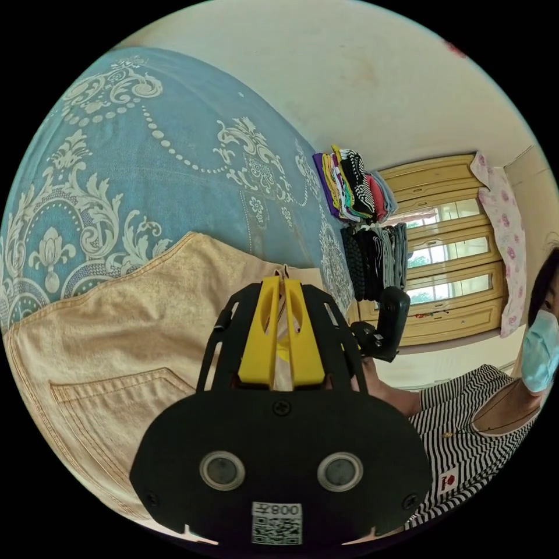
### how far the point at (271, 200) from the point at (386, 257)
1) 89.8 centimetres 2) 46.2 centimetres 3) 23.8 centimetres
1) 89.8 centimetres

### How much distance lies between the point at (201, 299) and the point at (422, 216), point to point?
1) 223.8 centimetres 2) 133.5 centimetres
1) 223.8 centimetres

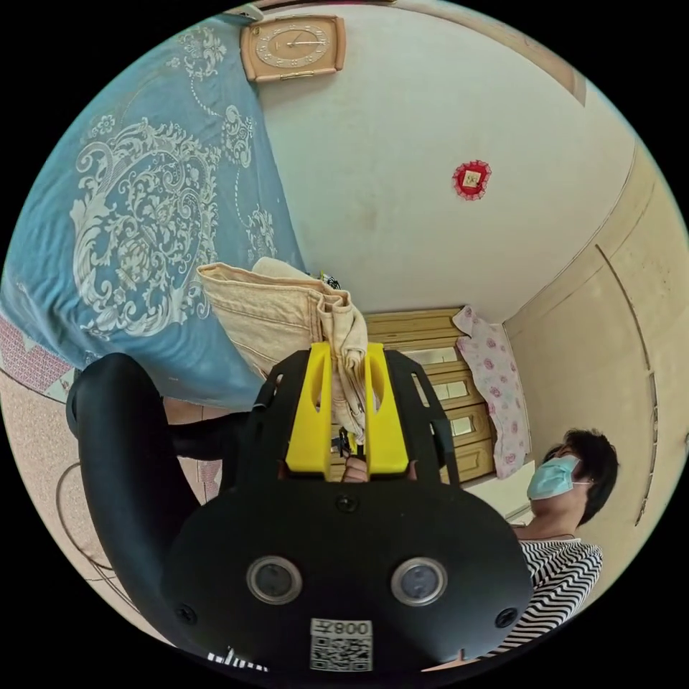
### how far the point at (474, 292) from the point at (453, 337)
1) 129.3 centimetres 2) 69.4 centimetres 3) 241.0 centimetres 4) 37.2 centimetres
2) 69.4 centimetres

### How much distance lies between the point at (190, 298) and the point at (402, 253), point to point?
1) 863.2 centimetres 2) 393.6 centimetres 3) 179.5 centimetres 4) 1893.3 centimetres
3) 179.5 centimetres

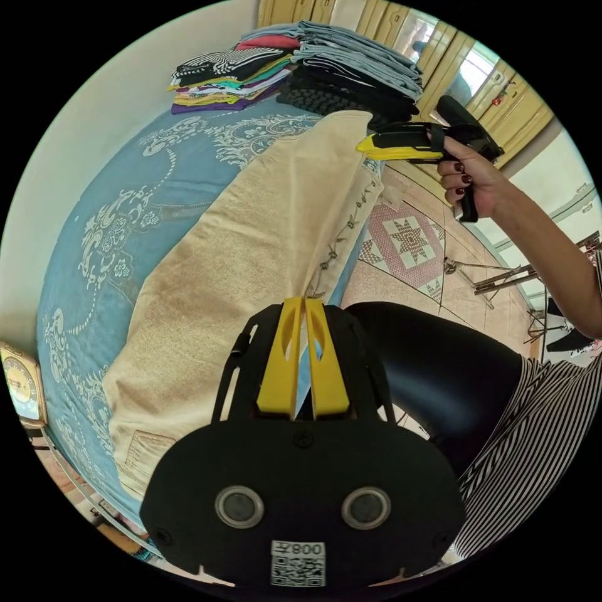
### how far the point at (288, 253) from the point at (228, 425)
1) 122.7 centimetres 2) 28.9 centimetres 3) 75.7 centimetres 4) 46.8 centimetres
2) 28.9 centimetres

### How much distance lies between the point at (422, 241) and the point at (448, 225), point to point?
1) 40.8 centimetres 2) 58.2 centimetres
2) 58.2 centimetres

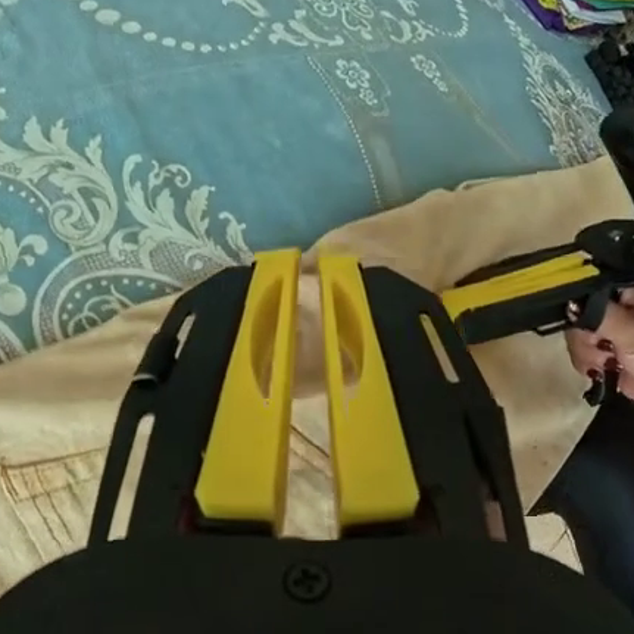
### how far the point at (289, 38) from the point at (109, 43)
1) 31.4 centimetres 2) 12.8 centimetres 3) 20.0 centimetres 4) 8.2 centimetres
3) 20.0 centimetres

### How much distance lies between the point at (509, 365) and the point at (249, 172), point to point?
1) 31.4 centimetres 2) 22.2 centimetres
1) 31.4 centimetres

